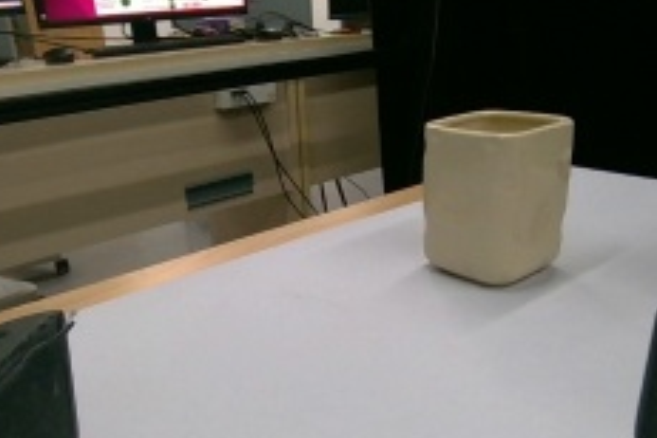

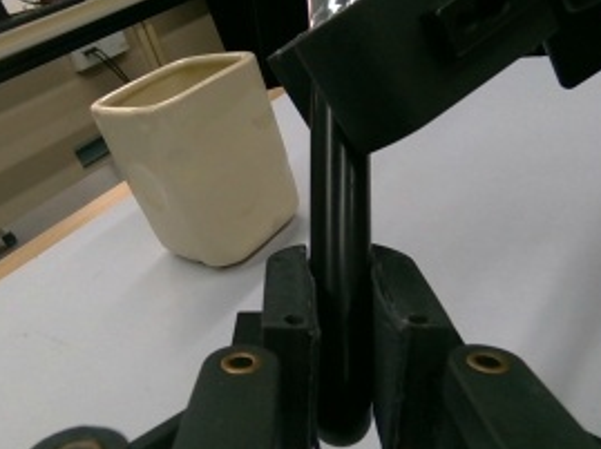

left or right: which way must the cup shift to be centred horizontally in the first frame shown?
Left
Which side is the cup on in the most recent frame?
Left
